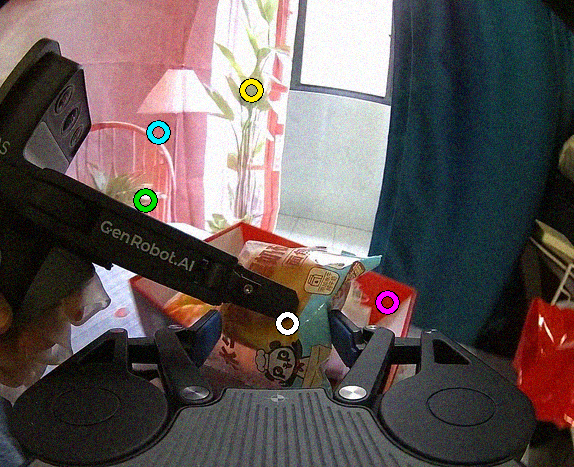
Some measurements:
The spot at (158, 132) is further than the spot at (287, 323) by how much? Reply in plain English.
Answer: Around 45.6 cm deeper.
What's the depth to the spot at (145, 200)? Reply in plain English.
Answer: Around 63.7 cm.
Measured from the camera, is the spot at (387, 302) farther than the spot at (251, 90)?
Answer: No.
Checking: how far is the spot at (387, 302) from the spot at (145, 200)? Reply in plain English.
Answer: Roughly 60.8 cm in a straight line.
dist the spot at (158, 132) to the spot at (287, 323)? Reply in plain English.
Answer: Looks like 63.9 cm.
